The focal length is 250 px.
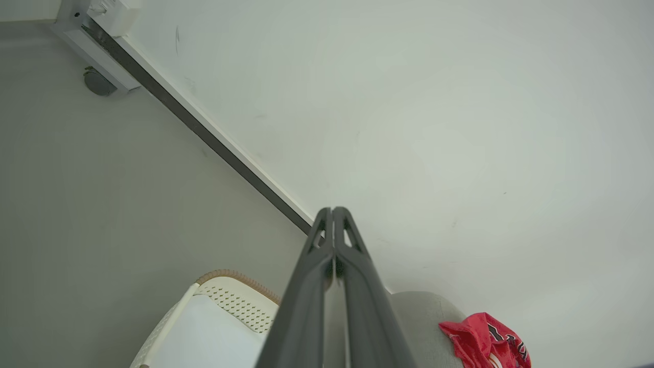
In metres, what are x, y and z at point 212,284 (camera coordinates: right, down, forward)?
(-0.201, 0.156, 0.429)

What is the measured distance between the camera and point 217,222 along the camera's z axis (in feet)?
2.082

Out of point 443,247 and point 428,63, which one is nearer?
point 428,63

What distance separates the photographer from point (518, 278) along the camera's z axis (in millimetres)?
879

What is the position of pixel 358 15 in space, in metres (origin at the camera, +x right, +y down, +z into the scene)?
(0.068, -0.388, 0.527)

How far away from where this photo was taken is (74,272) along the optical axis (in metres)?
0.375

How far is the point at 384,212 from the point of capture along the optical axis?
801mm

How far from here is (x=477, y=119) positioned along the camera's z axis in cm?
61.1

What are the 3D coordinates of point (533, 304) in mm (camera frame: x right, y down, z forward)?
(810, 431, 945)

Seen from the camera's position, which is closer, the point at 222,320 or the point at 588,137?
the point at 222,320

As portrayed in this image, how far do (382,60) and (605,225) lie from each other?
2.755ft

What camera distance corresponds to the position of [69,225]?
1.307 feet

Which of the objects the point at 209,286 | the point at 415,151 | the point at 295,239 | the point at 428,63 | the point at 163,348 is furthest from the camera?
the point at 295,239

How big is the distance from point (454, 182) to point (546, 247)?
417 mm

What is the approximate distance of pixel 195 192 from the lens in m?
0.628

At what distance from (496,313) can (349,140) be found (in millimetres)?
953

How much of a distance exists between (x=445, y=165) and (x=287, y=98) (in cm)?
46.5

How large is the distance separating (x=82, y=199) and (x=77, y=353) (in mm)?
256

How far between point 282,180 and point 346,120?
0.273m

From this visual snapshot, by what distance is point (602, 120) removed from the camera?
56.6cm

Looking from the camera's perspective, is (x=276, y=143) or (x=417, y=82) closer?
(x=417, y=82)

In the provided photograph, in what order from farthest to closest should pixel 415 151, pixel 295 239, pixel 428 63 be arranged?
pixel 295 239 > pixel 415 151 > pixel 428 63

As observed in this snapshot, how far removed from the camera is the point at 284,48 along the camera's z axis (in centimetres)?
58.0
